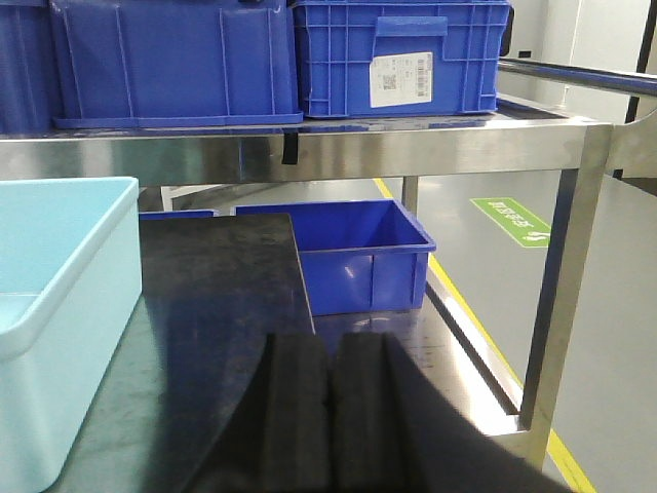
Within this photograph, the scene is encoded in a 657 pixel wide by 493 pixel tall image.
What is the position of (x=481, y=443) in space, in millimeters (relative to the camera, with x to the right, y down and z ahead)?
(22, 31, 74)

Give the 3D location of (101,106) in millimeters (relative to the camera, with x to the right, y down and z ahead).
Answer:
(-320, -173, 719)

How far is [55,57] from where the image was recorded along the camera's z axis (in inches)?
28.09

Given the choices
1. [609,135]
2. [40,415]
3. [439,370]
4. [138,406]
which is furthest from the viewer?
[439,370]

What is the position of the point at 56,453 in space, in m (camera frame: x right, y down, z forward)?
(-0.140, 0.115, 0.264)

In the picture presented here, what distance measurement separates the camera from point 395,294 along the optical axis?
1154mm

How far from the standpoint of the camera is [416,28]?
0.771 metres

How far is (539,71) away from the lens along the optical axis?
101.2 centimetres

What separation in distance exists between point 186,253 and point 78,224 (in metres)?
0.122

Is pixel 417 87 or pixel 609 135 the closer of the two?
pixel 609 135

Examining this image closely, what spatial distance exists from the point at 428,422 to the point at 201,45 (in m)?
0.738

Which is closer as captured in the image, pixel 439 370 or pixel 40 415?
pixel 40 415

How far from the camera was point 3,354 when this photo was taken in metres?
0.218

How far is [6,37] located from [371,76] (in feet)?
1.585

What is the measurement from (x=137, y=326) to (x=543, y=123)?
0.533m

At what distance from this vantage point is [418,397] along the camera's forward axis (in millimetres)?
87

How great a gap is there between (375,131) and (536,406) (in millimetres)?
497

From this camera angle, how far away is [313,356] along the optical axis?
10.1 centimetres

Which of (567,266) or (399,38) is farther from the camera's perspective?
(399,38)

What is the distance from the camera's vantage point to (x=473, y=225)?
8.032ft

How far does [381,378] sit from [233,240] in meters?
0.482

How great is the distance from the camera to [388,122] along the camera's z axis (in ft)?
2.391

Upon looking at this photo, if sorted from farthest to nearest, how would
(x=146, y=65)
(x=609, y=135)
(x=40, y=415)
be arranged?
(x=146, y=65)
(x=609, y=135)
(x=40, y=415)
